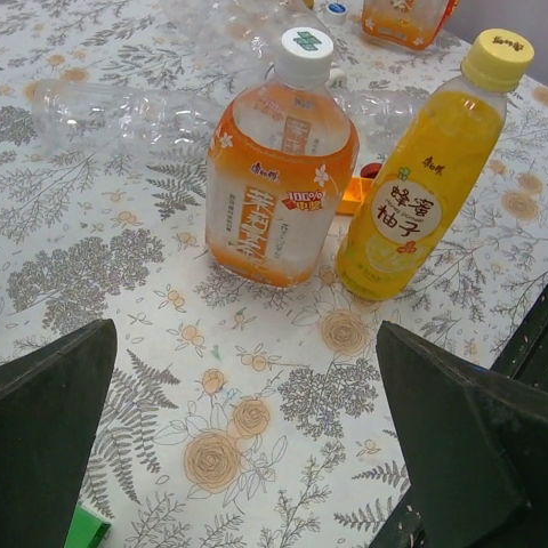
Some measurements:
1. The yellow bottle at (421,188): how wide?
5.3 cm.
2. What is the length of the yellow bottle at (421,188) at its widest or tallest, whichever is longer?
21.5 cm.
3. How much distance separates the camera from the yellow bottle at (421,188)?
28.2 cm.
